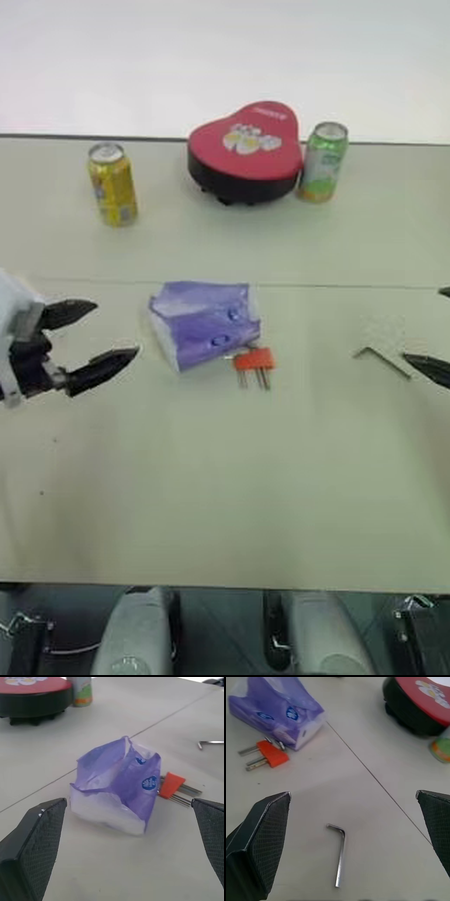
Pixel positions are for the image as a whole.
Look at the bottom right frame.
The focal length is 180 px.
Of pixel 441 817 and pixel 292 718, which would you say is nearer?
pixel 441 817

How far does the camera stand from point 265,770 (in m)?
0.245

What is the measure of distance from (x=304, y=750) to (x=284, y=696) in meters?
0.083

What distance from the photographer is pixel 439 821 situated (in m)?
0.084

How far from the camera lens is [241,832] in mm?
61

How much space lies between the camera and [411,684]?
42.2cm

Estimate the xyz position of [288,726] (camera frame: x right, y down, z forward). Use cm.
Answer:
(-7.2, -9.0, 26.1)

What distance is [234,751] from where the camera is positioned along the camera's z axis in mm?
242

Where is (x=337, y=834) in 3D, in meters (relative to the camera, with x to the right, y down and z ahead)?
(-0.001, 0.056, 0.226)

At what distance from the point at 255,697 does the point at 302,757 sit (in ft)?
0.370

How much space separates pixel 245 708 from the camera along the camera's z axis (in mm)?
258

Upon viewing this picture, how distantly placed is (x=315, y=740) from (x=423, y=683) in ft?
1.096

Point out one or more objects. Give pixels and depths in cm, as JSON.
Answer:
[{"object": "loose hex key", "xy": [340, 856], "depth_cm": 21.0}]

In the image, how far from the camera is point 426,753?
433mm

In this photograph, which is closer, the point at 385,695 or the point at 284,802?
the point at 284,802

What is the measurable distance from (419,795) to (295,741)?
214 mm

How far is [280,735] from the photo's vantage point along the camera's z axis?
10.49 inches

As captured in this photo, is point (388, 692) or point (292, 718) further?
point (388, 692)
